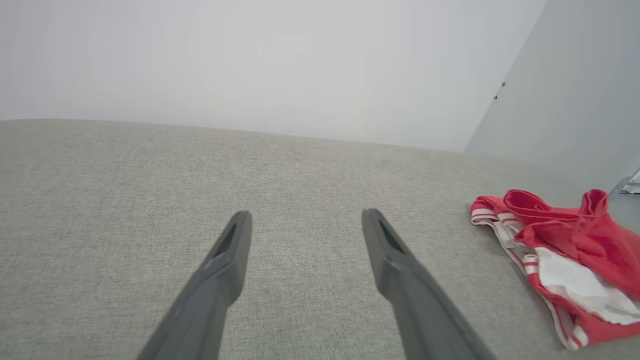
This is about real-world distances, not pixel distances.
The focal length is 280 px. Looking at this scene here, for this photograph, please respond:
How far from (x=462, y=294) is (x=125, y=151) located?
0.383m

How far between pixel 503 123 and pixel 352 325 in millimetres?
849

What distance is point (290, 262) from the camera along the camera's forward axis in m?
0.225

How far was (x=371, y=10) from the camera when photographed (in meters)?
0.544

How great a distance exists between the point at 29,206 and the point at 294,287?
24.0 centimetres

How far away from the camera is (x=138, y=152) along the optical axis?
1.048ft

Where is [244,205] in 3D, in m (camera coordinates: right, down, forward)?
(-0.074, 0.025, 0.269)

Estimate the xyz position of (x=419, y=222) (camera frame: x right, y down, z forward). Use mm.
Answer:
(107, 46, 304)

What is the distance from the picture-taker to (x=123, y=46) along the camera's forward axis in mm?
459

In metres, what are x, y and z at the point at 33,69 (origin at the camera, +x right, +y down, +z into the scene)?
(-0.495, -0.191, 0.435)

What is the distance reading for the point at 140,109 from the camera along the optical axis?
1.713 ft

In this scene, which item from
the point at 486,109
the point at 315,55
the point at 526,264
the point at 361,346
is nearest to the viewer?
the point at 361,346

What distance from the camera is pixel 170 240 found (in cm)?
22.1

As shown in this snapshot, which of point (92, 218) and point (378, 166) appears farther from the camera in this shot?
point (378, 166)

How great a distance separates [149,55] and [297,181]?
0.394 metres

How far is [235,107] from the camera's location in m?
0.574

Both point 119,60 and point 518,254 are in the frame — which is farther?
point 119,60

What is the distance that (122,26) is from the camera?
0.442 meters

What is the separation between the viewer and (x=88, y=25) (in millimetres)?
426

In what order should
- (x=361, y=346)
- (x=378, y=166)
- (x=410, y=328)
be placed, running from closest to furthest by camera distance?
(x=410, y=328), (x=361, y=346), (x=378, y=166)

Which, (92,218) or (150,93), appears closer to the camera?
(92,218)

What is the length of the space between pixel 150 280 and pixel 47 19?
0.510 m

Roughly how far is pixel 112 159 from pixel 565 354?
1.529 feet
